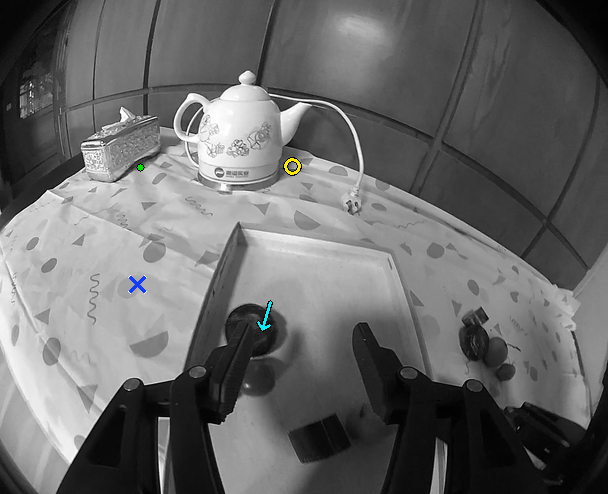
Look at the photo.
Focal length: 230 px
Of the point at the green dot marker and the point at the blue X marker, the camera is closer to the point at the blue X marker.
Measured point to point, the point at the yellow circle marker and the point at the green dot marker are 33.5 centimetres apart.
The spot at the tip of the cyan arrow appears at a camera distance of 17.1 centimetres.
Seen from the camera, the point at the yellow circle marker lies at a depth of 44.1 centimetres.
